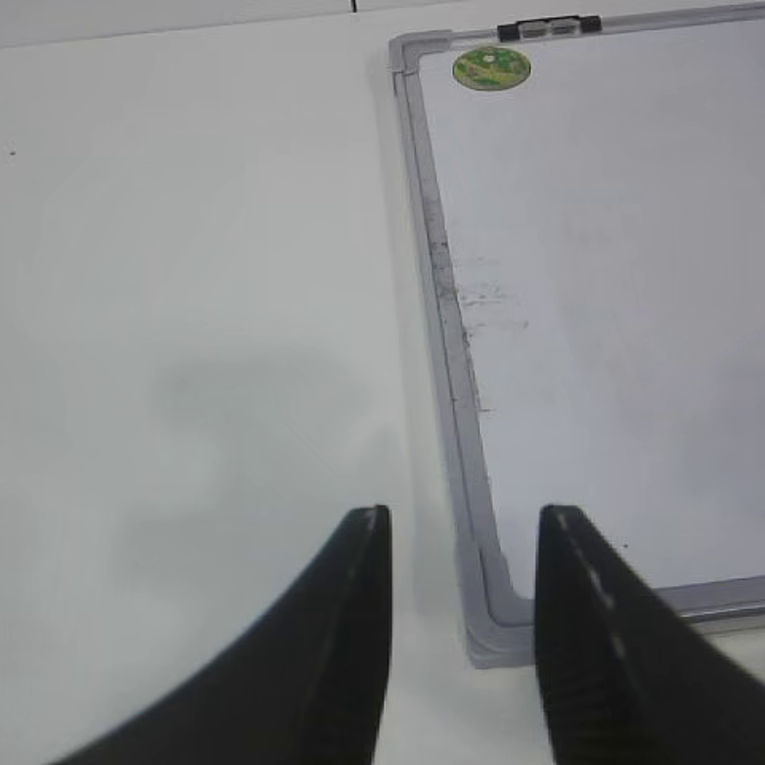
Operator: How far away is the blackboard located at 447,317 from the hand's fingertips? Report lengths in cm.
Robot: about 29.3 cm
